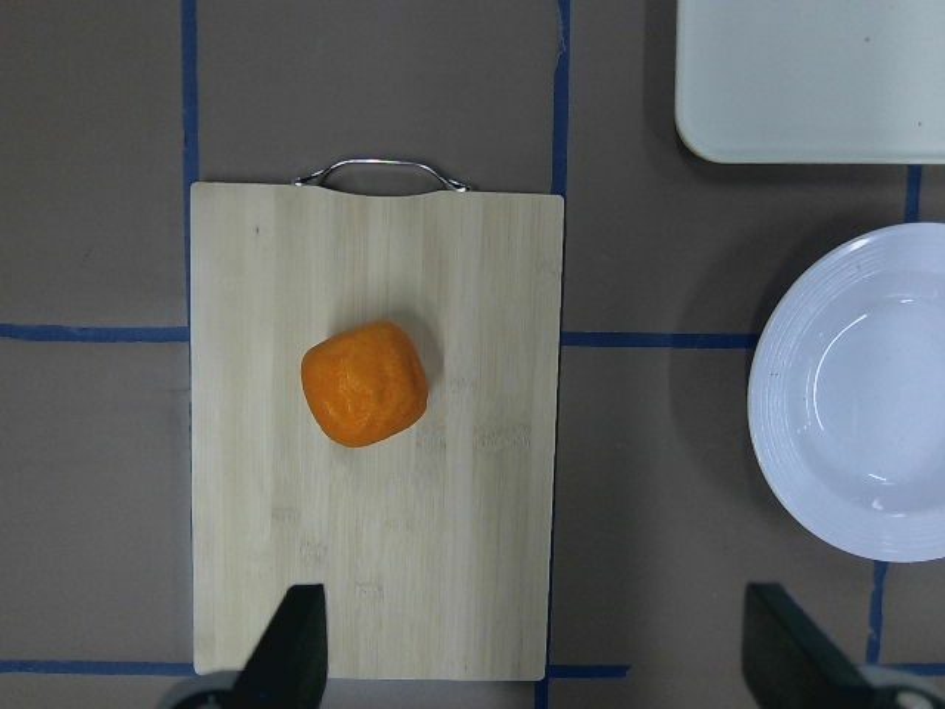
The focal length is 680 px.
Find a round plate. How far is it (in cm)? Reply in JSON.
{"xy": [848, 368], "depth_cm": 46.6}
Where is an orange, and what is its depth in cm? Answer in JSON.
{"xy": [362, 375], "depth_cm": 38.8}
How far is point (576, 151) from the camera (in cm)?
45.8
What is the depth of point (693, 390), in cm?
47.5
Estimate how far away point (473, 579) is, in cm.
47.3
